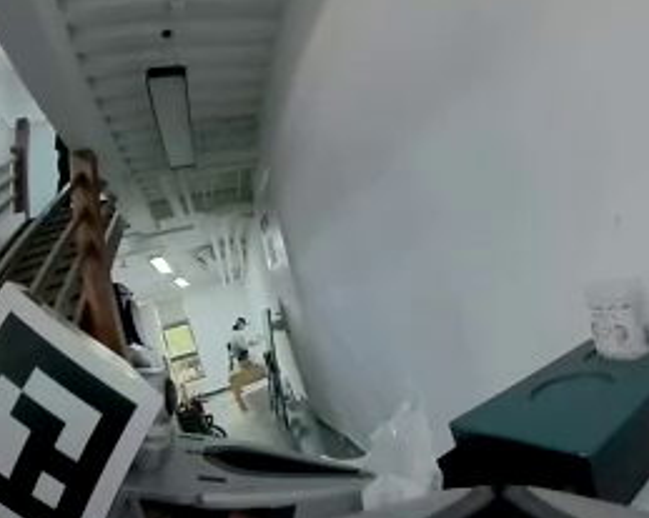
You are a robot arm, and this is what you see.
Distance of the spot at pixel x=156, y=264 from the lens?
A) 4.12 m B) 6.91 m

A)

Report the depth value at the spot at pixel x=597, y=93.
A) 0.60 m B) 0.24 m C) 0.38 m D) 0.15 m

C)

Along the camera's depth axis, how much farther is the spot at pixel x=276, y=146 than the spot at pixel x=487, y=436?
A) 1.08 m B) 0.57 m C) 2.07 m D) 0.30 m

C)

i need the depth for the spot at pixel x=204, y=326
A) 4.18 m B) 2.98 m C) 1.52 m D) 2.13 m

A)

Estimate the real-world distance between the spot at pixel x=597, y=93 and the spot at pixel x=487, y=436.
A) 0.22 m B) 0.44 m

B)

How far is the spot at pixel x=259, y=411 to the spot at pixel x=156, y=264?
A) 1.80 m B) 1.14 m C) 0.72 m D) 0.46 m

A)

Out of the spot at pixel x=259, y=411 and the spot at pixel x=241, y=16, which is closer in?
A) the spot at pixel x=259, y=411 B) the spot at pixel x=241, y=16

B)

